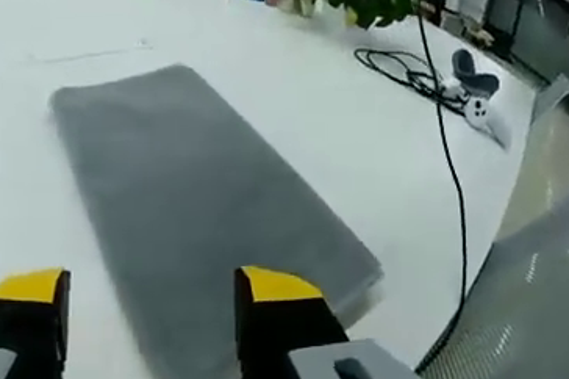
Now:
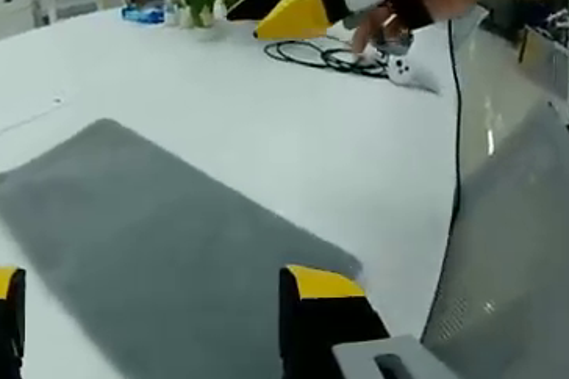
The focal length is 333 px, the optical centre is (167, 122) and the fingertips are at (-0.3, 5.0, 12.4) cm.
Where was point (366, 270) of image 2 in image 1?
[386, 278]
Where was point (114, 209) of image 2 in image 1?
[169, 143]
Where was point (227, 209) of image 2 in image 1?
[273, 174]
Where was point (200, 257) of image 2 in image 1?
[234, 209]
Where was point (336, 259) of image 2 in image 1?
[359, 256]
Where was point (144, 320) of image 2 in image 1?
[162, 250]
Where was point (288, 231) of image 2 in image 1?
[324, 213]
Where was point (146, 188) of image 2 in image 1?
[201, 134]
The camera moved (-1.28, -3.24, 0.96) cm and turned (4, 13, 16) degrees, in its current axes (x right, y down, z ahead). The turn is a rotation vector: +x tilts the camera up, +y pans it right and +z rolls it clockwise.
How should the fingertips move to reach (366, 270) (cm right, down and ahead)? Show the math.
Match in image 1: (386, 278)
Lens distortion: too large to triangulate
Depth by eye ≈ 24.5 cm
Right of the camera ≈ 18.5 cm
Down from the camera ≈ 13.7 cm
From the fingertips = (right, down, depth) − fingertips = (18.5, 13.7, 24.5) − (-0.3, 5.0, 12.4) = (18.8, 8.7, 12.1) cm
Between the fingers? no
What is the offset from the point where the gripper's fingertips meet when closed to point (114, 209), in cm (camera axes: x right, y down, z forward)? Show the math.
Match in image 1: (169, 143)
Lens distortion: small
Without the rotation = (169, 143) rotated by (-4, -13, -16) degrees = (102, 176)
Shift in y = 176 − 209 = -33 px
Pixels from centre = 176 − 122 = 54 px
Depth = (focal length × move down − pixels from centre × move ahead) ÷ shift = (333 × (-3.24) − 54 × 0.96) ÷ (-33) = (-1078.92 − 51.84) ÷ (-33) = -1130.76 ÷ (-33) = 34.3 cm
Right of the camera ≈ -5.6 cm
Down from the camera ≈ 9.2 cm
From the fingertips = (right, down, depth) − fingertips = (-5.6, 9.2, 34.3) − (-0.3, 5.0, 12.4) = (-5.3, 4.2, 21.9) cm
Between the fingers? no
